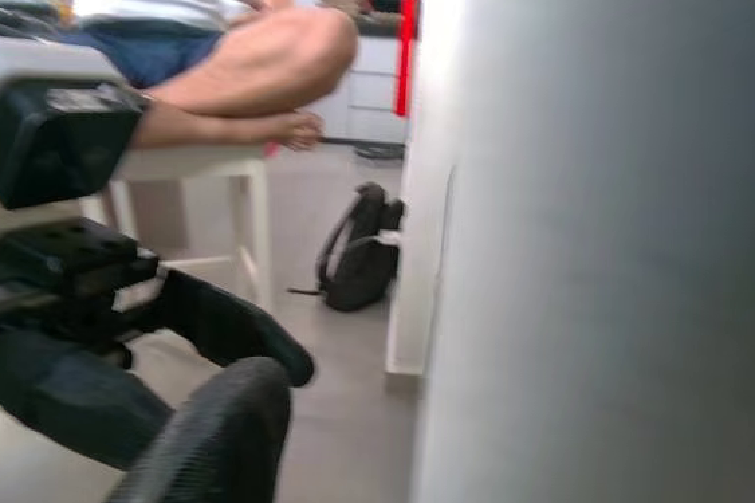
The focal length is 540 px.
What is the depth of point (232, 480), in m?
0.074
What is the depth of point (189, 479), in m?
0.067
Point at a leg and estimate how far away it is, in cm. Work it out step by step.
Pixel: (276, 65)
Endpoints: (182, 108), (354, 27)
Apparent size = sqrt((354 - 182)^2 + (108 - 27)^2) = 190 px
True size ≈ 32.5 cm
Depth = focal length * true size / apparent size = 540 * 32.5 / 190 = 92.4 cm
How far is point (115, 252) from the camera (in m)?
0.216
